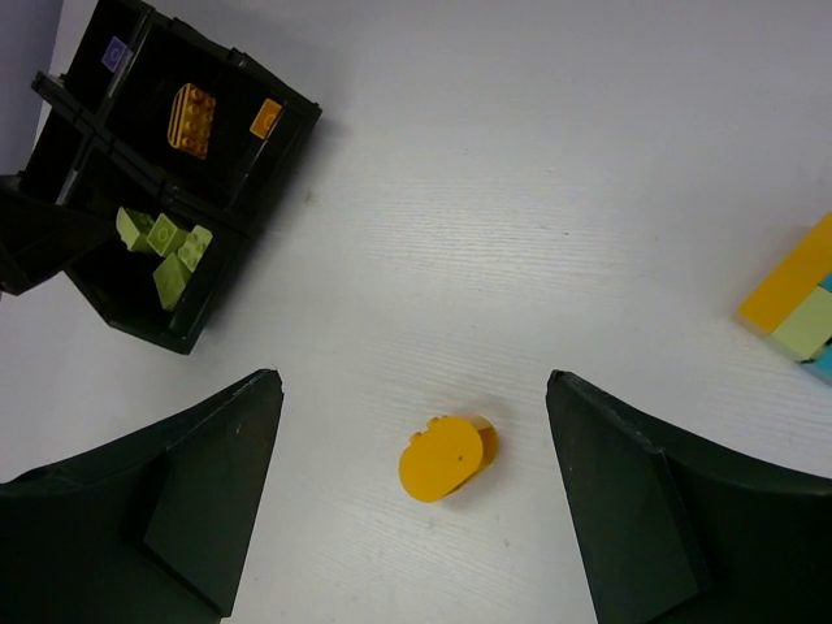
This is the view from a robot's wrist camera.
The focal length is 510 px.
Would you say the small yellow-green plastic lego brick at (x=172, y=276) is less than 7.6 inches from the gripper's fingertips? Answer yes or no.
No.
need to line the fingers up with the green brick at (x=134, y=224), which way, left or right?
Left.
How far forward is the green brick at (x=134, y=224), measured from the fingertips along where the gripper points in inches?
11.7 inches.
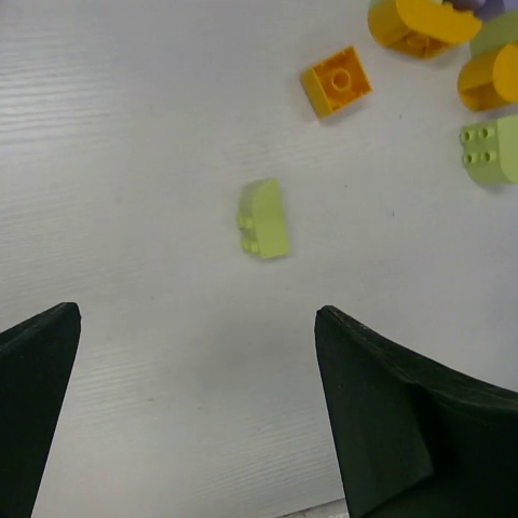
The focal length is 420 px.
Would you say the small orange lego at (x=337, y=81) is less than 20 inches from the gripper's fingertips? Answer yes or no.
Yes.
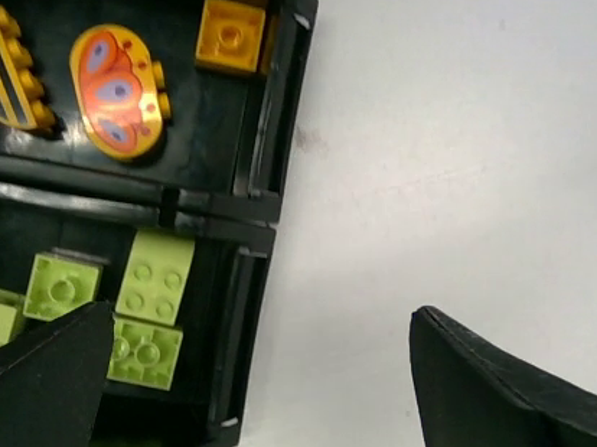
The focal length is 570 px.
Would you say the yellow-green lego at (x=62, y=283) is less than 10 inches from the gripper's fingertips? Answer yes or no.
Yes.
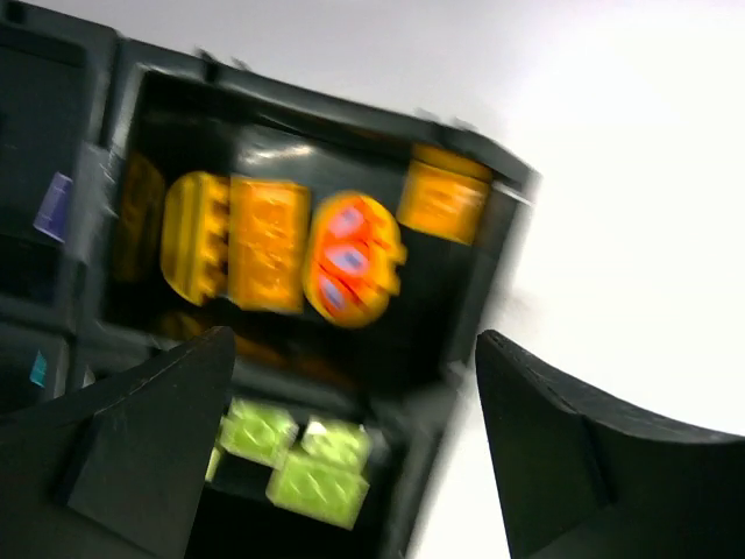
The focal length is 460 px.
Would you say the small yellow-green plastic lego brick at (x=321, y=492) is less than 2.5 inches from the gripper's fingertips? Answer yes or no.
No.
